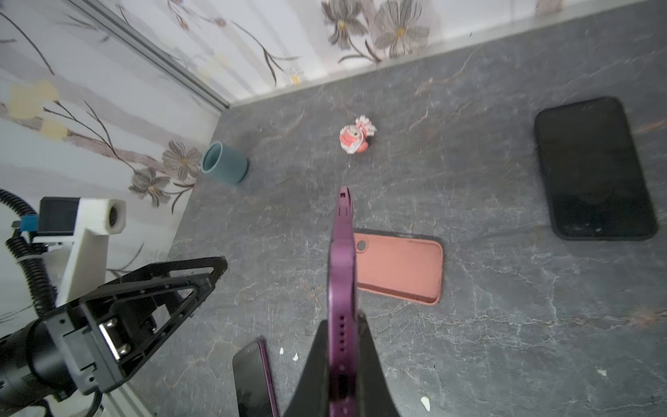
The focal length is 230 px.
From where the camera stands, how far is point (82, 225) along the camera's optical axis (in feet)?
0.65

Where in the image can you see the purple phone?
[340, 253]

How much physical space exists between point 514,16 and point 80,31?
33.77 inches

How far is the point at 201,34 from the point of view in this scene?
547mm

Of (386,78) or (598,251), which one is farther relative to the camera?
(386,78)

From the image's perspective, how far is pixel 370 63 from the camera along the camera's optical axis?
19.99 inches

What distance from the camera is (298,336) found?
0.37 meters

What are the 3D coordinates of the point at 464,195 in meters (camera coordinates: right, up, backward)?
(0.161, 0.005, -0.312)

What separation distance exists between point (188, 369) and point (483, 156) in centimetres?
63.5

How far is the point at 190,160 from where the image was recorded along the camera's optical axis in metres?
0.72

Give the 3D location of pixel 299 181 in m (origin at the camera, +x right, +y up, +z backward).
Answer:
(-0.085, 0.034, -0.473)

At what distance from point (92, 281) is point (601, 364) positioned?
454 mm

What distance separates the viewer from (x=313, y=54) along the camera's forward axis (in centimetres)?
52.5

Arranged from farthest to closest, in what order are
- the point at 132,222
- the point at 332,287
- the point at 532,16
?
1. the point at 132,222
2. the point at 532,16
3. the point at 332,287

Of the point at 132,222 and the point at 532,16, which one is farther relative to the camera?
the point at 132,222

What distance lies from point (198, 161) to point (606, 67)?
89.2 cm

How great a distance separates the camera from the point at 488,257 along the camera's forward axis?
278 millimetres

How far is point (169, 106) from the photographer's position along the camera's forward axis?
2.171ft
